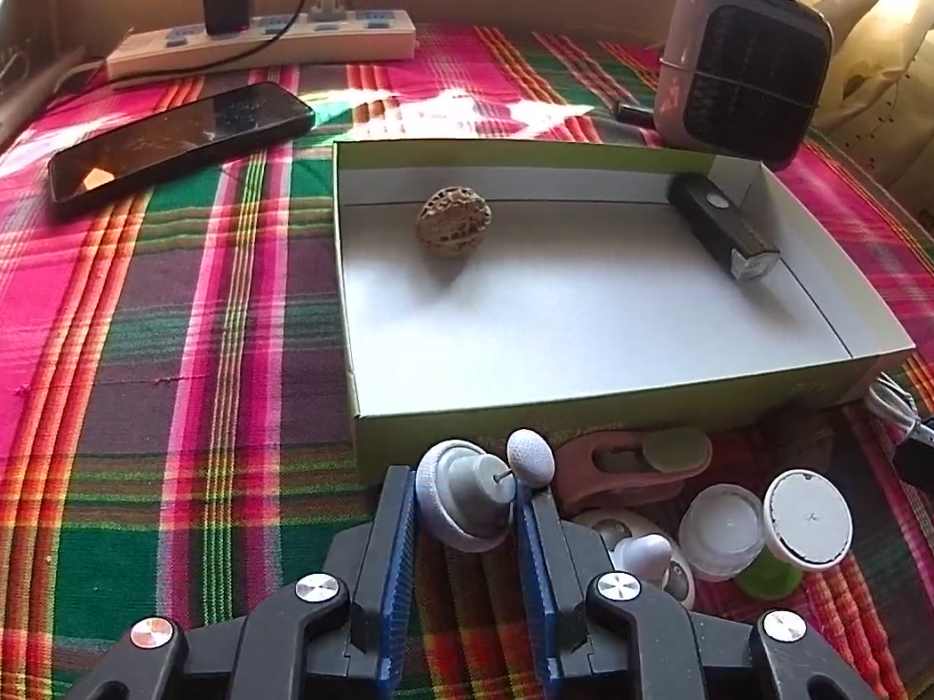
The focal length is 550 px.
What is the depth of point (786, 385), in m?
0.167
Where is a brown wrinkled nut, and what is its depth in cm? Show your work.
Position in the image: (451, 226)
Endpoints: (436, 254), (469, 188)
Size in pixels = sqrt((469 - 436)^2 + (254 - 188)^2) = 74 px
Real size: about 3.0 cm
Depth = focal length * real size / size in pixels = 550 * 3.0 / 74 = 22.3 cm
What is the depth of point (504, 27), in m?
0.499
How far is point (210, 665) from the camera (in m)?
0.062
